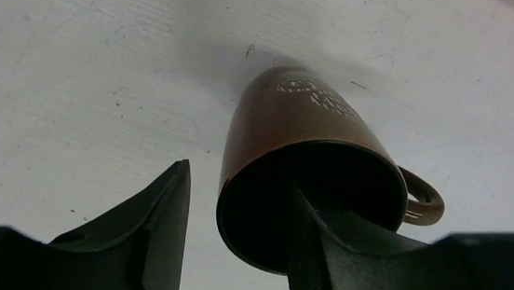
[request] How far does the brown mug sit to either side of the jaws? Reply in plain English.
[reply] The side-to-side move that centers the gripper on the brown mug is 2.2cm right.
